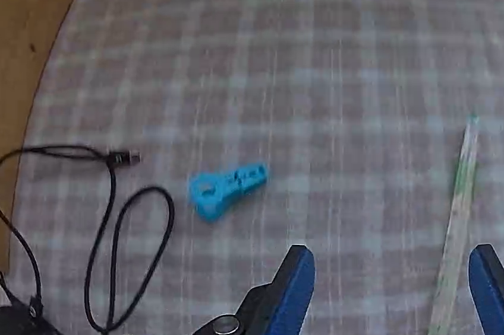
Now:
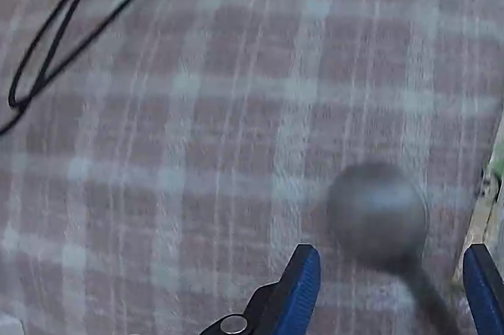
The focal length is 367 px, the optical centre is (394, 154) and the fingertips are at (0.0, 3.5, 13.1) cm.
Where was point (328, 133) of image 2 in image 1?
out of view
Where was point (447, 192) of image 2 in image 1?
out of view
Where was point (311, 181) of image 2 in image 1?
out of view
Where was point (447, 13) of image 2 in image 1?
[389, 234]
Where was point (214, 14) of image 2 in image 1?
[227, 258]
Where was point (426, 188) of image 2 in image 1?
out of view
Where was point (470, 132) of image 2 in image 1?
[413, 318]
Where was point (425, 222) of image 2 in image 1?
out of view
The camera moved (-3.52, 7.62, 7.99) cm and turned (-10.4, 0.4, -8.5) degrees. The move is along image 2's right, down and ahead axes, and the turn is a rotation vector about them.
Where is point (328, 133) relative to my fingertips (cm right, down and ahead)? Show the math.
Match in image 1: out of view, so can't triangulate
Depth ~ 14.6 cm
Right of the camera = (x - centre x) * depth / focal length = (328 - 394) * 14.6 / 367 = -2.6 cm
Down from the camera = (y - centre y) * depth / focal length = (133 - 154) * 14.6 / 367 = -0.8 cm
From the fingertips = (right, down, depth) - fingertips = (-2.6, -0.8, 14.6) - (0.0, 3.5, 13.1) = (-2.6, -4.3, 1.5) cm
Would closing now pinch that exact spot? no
